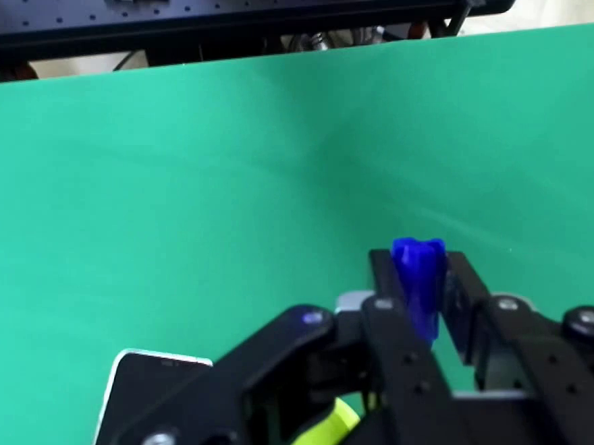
(1) From this vantage point, how far off is pixel (466, 197)? Measure in cm. Format: JSON
Solution: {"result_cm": 44.8}
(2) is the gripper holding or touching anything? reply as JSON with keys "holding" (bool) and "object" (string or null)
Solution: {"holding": true, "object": "small blue object"}
(3) Quick one: pixel (195, 364) nearer the lens than the spot at (420, 274)? Format: JSON
Solution: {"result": false}
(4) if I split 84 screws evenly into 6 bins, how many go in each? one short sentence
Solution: Each bin gets 14 screws.
(5) How far apart, point to point, are pixel (466, 197) and pixel (301, 342)? Measure in cm. Format: JSON
Solution: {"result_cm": 37.5}
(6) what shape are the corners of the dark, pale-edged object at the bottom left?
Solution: The corner in view is rounded.
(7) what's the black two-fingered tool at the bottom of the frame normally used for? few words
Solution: gripping and picking up objects
(8) The spot at (420, 274) from pixel (235, 249), distance? Measure in cm. Format: JSON
Solution: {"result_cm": 27.1}
